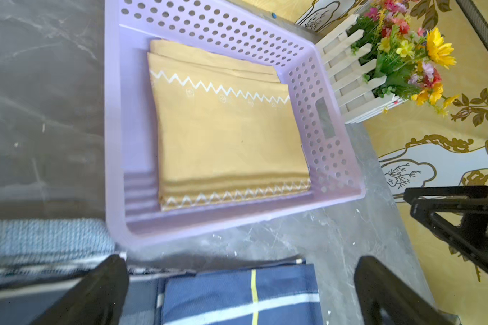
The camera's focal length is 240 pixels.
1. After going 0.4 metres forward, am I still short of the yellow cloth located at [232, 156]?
No
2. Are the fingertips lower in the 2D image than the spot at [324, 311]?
No.
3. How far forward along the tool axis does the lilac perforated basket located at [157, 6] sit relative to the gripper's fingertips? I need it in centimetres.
26.7 centimetres from the fingertips.
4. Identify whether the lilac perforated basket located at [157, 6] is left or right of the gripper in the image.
Left, that's it.
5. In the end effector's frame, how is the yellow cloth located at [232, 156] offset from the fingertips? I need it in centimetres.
You'd move 0.7 centimetres left, 7.9 centimetres down and 20.4 centimetres forward.
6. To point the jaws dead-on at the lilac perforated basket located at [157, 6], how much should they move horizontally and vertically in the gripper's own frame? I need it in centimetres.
You'd move 9.8 centimetres left and 8.4 centimetres up.
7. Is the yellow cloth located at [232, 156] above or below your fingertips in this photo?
In the photo, the yellow cloth located at [232, 156] is above the fingertips.
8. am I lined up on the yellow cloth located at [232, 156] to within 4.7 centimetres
No
